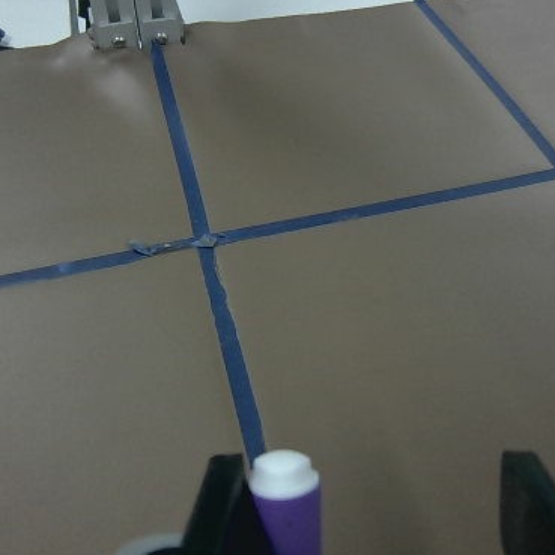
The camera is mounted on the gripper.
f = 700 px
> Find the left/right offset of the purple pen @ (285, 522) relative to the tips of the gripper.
Left 2 cm.
